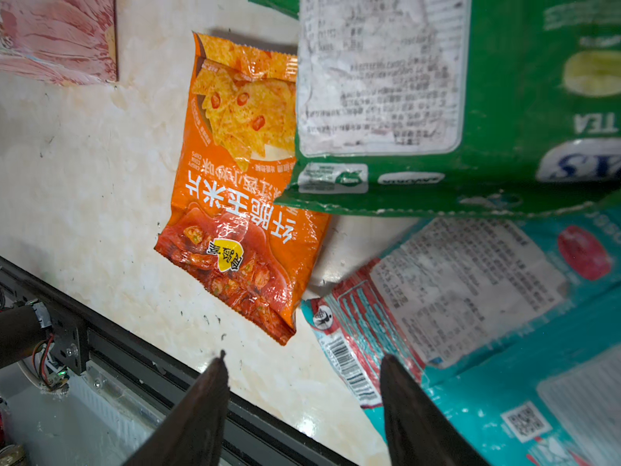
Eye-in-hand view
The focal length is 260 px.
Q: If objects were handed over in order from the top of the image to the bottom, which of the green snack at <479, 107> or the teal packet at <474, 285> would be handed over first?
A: The green snack
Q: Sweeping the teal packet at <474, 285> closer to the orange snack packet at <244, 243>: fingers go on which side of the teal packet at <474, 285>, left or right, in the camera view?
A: Right
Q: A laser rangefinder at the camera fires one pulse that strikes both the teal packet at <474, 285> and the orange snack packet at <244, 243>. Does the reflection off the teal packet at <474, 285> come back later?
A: No
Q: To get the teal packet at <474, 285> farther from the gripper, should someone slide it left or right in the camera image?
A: Right
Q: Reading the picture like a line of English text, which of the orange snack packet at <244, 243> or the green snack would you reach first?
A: The orange snack packet
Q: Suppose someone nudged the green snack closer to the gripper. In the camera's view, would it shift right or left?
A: Left
